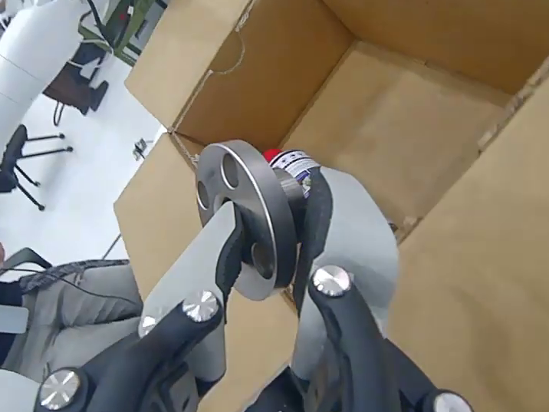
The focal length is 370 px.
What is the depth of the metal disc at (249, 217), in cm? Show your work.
Physical size ~ 5.7 cm
Endpoints: (210, 145), (286, 286)
Size in pixels = sqrt((286 - 210)**2 + (286 - 145)**2) = 160 px
Distance from the camera = focal length * physical size / size in pixels = 370 * 5.7 / 160 = 13.2 cm
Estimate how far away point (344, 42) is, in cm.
47.1
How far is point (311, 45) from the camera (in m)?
0.453
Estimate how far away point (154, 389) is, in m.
0.072
